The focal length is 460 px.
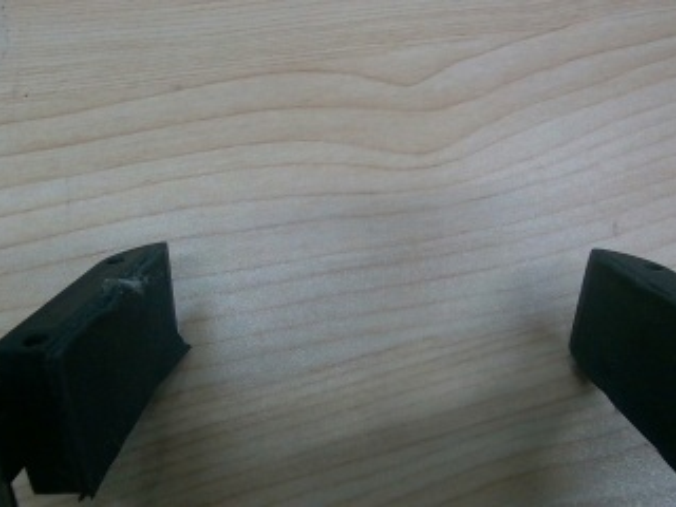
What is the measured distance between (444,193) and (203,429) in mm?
78

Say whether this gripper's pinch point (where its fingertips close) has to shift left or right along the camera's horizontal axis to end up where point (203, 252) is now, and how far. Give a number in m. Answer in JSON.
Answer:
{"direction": "left", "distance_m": 0.040}

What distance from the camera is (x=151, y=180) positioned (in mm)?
117

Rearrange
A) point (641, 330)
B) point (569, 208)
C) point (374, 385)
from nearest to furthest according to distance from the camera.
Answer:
point (641, 330), point (374, 385), point (569, 208)

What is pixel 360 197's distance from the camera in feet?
0.38

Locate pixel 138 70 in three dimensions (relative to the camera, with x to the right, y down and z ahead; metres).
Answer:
(-0.059, -0.054, 0.134)

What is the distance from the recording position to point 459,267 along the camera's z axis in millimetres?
108

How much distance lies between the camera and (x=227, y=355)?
98 millimetres

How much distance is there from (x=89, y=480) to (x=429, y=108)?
115mm

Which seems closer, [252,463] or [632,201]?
[252,463]

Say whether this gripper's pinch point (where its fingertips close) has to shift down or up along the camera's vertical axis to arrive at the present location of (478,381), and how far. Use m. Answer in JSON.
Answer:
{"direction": "down", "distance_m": 0.019}

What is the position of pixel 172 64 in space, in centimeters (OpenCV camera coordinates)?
(-4.9, -5.6, 13.5)

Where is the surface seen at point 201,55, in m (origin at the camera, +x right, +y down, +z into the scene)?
(-0.041, -0.059, 0.137)

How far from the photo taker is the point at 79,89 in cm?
13.0

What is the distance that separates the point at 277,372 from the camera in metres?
0.10

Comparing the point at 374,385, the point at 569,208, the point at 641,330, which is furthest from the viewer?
the point at 569,208

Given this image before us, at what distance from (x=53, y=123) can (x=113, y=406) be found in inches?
3.63

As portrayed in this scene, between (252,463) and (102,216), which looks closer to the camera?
(252,463)

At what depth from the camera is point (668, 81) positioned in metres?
0.14

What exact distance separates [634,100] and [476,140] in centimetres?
5.1

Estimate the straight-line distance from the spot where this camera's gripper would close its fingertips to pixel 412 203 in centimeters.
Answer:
2.3

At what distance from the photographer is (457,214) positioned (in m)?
0.11

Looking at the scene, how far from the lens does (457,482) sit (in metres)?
0.09

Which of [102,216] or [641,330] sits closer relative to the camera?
[641,330]

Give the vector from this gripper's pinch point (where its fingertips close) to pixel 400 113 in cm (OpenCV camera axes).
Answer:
(0.9, -4.7, 1.5)

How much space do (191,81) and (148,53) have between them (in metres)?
0.02
